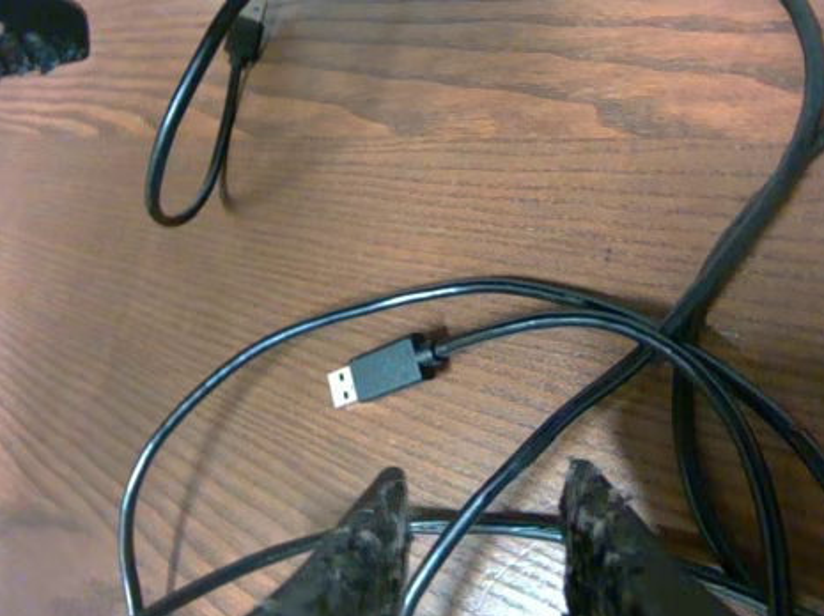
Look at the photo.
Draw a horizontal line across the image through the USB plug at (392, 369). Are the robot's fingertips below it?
yes
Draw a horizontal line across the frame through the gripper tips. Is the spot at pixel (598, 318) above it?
yes
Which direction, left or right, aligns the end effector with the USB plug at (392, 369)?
left
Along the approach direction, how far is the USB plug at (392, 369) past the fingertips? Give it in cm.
7.7
